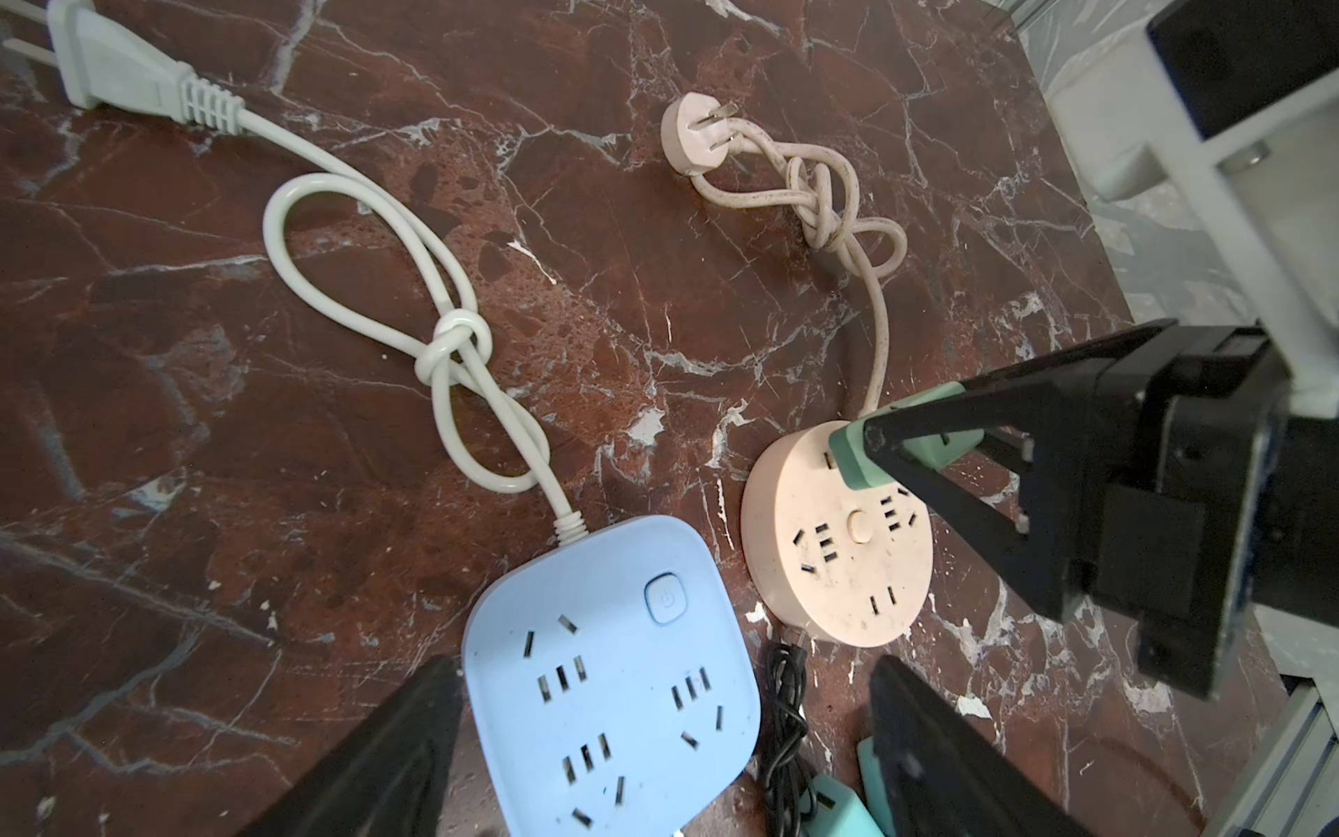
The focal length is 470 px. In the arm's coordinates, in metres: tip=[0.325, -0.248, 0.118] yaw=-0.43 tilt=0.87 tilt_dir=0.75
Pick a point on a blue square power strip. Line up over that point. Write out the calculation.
Blue square power strip: pixel (615, 688)
Spot straight below the gripper: (569, 645)
Offset right in the picture ≈ 0.017 m
Offset up in the picture ≈ -0.013 m
Picture right, in the arm's axes = (cos(yaw), sin(yaw)) = (cos(-0.43), sin(-0.43)) = (0.909, -0.417)
Picture up, in the arm's axes = (-sin(yaw), cos(yaw)) = (0.417, 0.909)
Move = offset right × picture right + offset up × picture up = 0.017 × (0.909, -0.417) + (-0.013) × (0.417, 0.909) = (0.010, -0.019) m
New position = tip + move = (0.325, -0.248) + (0.010, -0.019) = (0.335, -0.267) m
Distance to move = √(0.010² + (-0.019)²) = 0.021 m
Already lined up (within 0.02 m)? 0.021 ≥ 0.02, so no
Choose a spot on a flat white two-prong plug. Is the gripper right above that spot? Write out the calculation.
Flat white two-prong plug: pixel (109, 72)
Spot straight below the gripper: (569, 645)
Offset right in the picture ≈ -0.162 m
Offset up in the picture ≈ 0.172 m
Picture right, in the arm's axes = (cos(yaw), sin(yaw)) = (cos(-0.43), sin(-0.43)) = (0.909, -0.417)
Picture up, in the arm's axes = (-sin(yaw), cos(yaw)) = (0.417, 0.909)
Move = offset right × picture right + offset up × picture up = -0.162 × (0.909, -0.417) + 0.172 × (0.417, 0.909) = (-0.076, 0.224) m
New position = tip + move = (0.325, -0.248) + (-0.076, 0.224) = (0.249, -0.024) m
Distance to move = √((-0.076)² + 0.224²) = 0.237 m
Lined up (within 0.02 m)? 0.237 ≥ 0.02, so no
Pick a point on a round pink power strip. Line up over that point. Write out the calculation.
Round pink power strip: pixel (840, 550)
Spot straight below the gripper: (569, 645)
Offset right in the picture ≈ 0.127 m
Offset up in the picture ≈ 0.032 m
Picture right, in the arm's axes = (cos(yaw), sin(yaw)) = (cos(-0.43), sin(-0.43)) = (0.909, -0.417)
Picture up, in the arm's axes = (-sin(yaw), cos(yaw)) = (0.417, 0.909)
Move = offset right × picture right + offset up × picture up = 0.127 × (0.909, -0.417) + 0.032 × (0.417, 0.909) = (0.129, -0.024) m
New position = tip + move = (0.325, -0.248) + (0.129, -0.024) = (0.454, -0.272) m
Distance to move = √(0.129² + (-0.024)²) = 0.131 m
Already lined up (within 0.02 m)? 0.131 ≥ 0.02, so no
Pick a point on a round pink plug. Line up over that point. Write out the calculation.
Round pink plug: pixel (695, 137)
Spot straight below the gripper: (569, 645)
Offset right in the picture ≈ 0.053 m
Offset up in the picture ≈ 0.228 m
Picture right, in the arm's axes = (cos(yaw), sin(yaw)) = (cos(-0.43), sin(-0.43)) = (0.909, -0.417)
Picture up, in the arm's axes = (-sin(yaw), cos(yaw)) = (0.417, 0.909)
Move = offset right × picture right + offset up × picture up = 0.053 × (0.909, -0.417) + 0.228 × (0.417, 0.909) = (0.143, 0.185) m
New position = tip + move = (0.325, -0.248) + (0.143, 0.185) = (0.468, -0.063) m
Distance to move = √(0.143² + 0.185²) = 0.234 m
Already lined up (within 0.02 m)? 0.234 ≥ 0.02, so no
